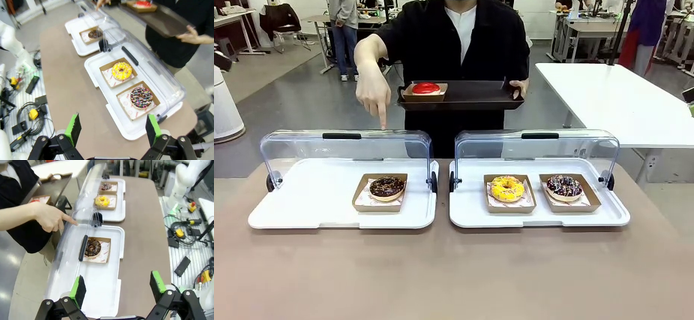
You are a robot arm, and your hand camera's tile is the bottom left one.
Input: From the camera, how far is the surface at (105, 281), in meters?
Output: 0.512 m.
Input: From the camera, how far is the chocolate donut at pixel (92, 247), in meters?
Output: 0.576 m.
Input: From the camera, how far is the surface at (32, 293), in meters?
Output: 1.280 m.
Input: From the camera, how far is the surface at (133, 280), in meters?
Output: 0.517 m.
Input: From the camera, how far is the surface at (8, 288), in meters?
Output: 1.297 m.
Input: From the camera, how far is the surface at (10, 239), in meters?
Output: 1.727 m.
